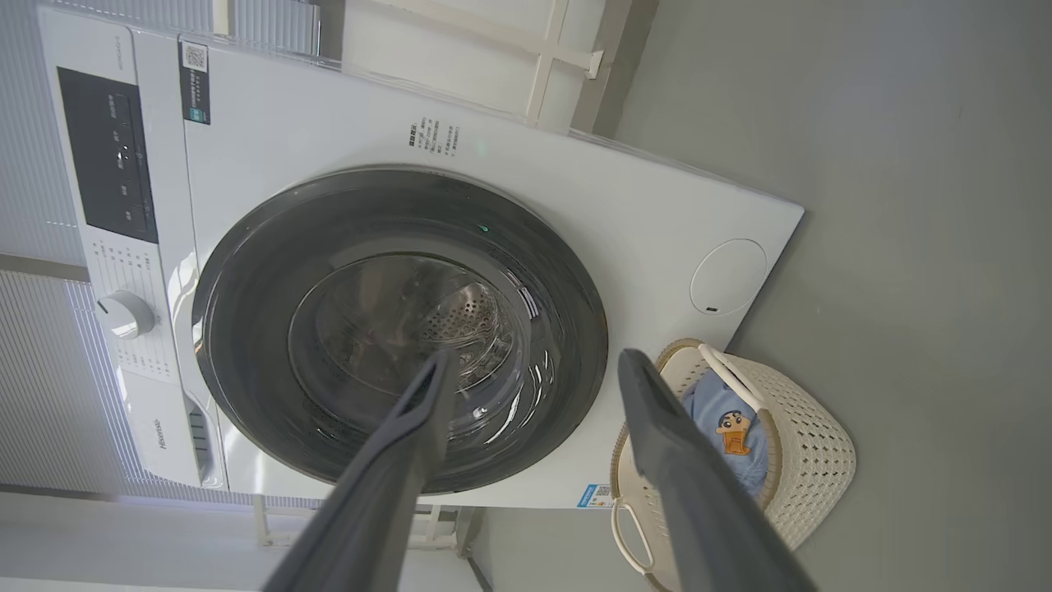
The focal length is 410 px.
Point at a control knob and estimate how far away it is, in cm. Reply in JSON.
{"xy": [124, 312], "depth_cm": 41.9}
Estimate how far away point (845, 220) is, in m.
0.45
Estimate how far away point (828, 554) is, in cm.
40.7
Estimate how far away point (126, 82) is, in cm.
33.2
